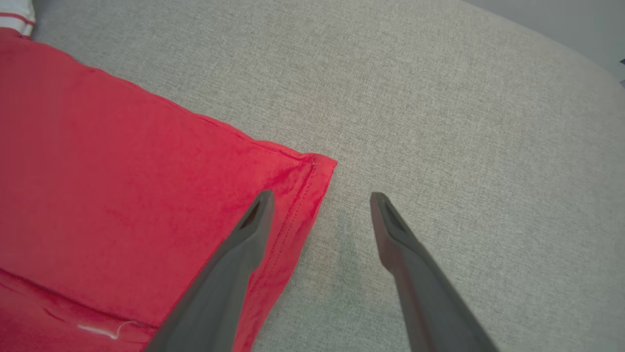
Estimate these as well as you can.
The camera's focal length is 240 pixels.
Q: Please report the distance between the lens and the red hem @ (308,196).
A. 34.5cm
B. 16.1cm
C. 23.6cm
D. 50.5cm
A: B
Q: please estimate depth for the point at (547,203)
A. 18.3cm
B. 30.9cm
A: A
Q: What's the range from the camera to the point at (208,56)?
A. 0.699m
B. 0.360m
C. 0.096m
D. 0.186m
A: D
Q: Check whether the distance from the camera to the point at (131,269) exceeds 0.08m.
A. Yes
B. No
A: A
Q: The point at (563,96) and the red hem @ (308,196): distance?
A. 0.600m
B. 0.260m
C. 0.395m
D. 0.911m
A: B
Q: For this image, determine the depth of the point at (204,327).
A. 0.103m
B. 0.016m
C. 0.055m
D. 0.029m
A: C
